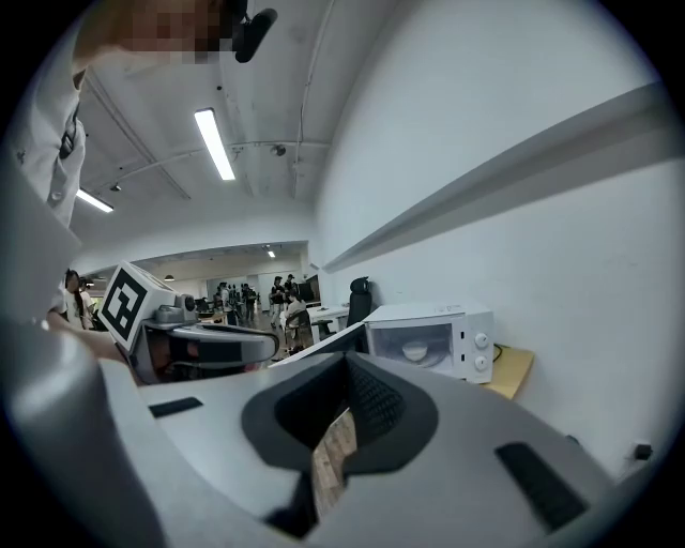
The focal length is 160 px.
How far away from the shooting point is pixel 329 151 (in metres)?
2.136

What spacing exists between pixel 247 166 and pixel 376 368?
131.62 inches

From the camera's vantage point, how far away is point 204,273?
3.933m

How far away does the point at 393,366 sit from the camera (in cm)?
8.5

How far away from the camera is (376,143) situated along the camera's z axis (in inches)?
40.26

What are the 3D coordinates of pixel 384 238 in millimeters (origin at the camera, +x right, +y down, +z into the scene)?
(346, -307, 1406)

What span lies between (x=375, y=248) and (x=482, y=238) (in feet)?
3.404

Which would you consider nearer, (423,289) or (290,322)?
(423,289)

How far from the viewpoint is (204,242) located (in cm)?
275.3

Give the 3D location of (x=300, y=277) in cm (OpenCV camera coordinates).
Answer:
(-140.7, 16.0, 487.3)

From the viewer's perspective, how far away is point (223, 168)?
172.5 cm

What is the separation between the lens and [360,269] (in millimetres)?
1985

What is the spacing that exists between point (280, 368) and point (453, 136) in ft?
2.933

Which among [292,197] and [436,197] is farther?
[292,197]

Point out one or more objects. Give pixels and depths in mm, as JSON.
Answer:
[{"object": "bowl", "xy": [415, 351], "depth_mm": 568}]

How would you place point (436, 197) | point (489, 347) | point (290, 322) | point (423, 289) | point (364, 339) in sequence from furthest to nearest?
1. point (290, 322)
2. point (423, 289)
3. point (436, 197)
4. point (364, 339)
5. point (489, 347)

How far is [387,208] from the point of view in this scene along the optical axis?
1034 millimetres

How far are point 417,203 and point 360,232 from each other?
2.454 ft
